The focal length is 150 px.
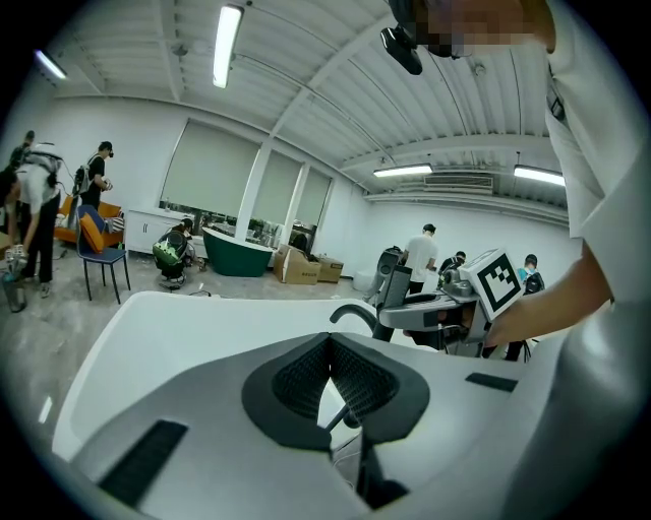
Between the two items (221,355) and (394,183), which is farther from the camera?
(394,183)

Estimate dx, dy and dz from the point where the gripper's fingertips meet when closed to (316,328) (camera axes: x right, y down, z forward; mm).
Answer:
(-72, 415, 868)

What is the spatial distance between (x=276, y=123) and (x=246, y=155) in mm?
837

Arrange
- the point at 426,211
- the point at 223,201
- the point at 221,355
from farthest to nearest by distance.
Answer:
the point at 426,211
the point at 223,201
the point at 221,355

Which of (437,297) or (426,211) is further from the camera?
(426,211)

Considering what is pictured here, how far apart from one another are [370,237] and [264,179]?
10.263 ft

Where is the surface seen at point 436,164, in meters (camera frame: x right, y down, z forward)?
(1.964, -1.700, 2.116)

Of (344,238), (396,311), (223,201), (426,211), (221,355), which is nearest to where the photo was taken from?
(396,311)

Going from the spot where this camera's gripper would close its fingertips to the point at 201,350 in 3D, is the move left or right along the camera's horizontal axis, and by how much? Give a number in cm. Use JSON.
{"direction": "left", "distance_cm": 58.4}

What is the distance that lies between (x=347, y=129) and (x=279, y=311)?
2825 millimetres

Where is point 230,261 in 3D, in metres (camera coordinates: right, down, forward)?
(-1.490, 0.035, 2.158)

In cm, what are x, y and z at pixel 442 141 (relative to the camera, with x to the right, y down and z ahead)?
(161.9, -163.9, 150.2)

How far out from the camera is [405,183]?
3234 mm

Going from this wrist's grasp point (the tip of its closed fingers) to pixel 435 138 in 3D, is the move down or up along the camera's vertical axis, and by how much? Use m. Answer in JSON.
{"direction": "up", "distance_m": 1.795}

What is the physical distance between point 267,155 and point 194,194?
1565 millimetres

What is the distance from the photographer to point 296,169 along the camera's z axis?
308.6 centimetres

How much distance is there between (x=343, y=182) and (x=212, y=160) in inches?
117.92

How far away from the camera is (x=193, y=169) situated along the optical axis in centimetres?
198.0

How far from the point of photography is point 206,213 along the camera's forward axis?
239.1 centimetres

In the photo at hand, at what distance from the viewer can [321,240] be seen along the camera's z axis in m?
3.849

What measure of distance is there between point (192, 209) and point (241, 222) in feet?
3.162

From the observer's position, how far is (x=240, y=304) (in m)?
0.694

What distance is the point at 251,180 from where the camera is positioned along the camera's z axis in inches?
103.42

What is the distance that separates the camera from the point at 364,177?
3.681m

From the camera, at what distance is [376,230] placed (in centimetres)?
419.3

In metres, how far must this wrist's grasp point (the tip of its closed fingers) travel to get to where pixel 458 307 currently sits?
0.151

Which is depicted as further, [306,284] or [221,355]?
[306,284]
